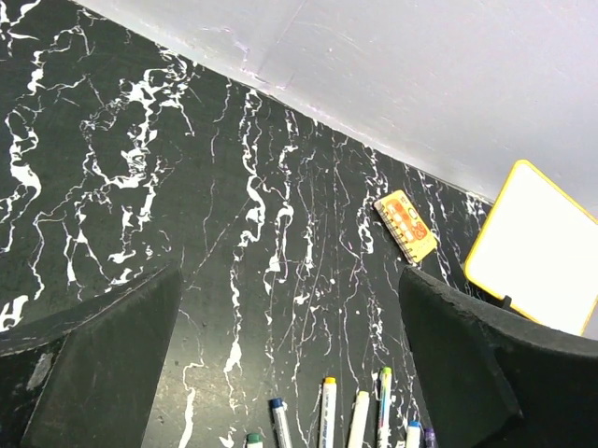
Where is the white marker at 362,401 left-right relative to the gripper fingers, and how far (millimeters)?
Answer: Right 75 mm
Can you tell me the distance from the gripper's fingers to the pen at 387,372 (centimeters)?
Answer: 32.5 cm
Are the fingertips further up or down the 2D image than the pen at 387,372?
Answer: Up
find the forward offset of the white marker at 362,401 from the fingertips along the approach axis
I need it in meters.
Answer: 0.025 m
